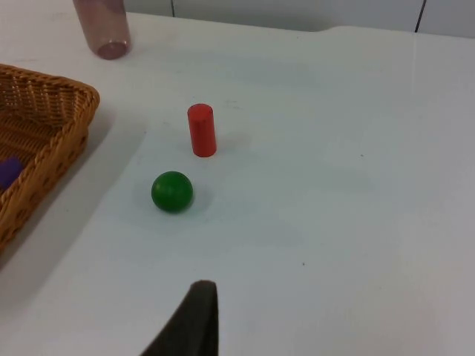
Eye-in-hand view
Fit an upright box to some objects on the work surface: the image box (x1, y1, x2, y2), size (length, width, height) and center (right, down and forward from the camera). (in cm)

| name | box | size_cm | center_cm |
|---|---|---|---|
| green ball | [151, 171, 193, 213] | [4.0, 3.5, 3.7] | [-6.8, 2.1, 48.3] |
| red cylinder | [188, 104, 217, 157] | [2.8, 2.5, 6.1] | [-4.0, -5.2, 53.2] |

